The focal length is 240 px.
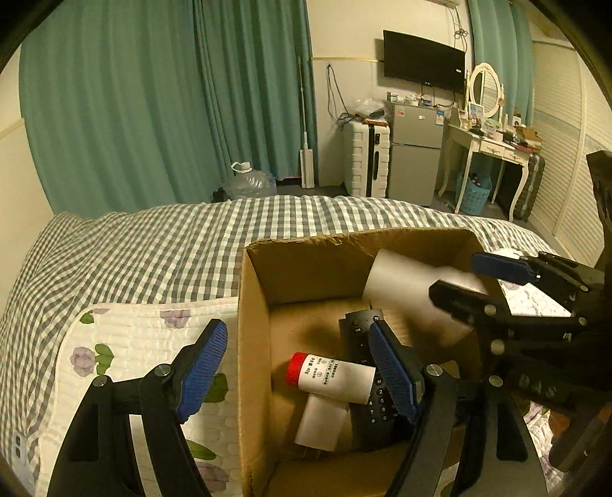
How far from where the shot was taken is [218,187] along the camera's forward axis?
2005 mm

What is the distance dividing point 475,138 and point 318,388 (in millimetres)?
1841

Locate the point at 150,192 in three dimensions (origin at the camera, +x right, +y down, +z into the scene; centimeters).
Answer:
(-83.6, -39.3, 111.0)

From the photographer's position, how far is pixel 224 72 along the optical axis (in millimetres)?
1425

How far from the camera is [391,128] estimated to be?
1.325m

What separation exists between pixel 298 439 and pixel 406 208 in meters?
0.373

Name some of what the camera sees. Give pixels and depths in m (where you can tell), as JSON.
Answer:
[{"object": "black remote", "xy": [373, 413], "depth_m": 0.177}, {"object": "water jug", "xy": [249, 182]}, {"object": "grey checked cover", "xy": [153, 245], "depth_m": 0.350}, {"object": "dressing table", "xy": [493, 153]}, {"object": "small white block", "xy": [319, 423], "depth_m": 0.171}, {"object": "red cap", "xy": [296, 369], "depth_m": 0.189}]

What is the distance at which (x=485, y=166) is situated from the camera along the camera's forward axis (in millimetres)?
1501

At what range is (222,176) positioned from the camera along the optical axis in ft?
6.683

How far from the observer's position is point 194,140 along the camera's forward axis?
1.516 meters

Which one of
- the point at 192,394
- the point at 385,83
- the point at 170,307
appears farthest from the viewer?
the point at 385,83

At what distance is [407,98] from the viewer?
1244 mm

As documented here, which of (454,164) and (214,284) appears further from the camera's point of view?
(454,164)

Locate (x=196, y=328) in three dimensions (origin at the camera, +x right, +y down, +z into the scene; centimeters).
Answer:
(-11.9, 7.9, 25.0)

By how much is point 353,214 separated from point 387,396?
26.5 cm

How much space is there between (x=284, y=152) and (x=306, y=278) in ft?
6.522

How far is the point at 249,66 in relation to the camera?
4.562 ft

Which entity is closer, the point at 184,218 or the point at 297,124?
the point at 184,218
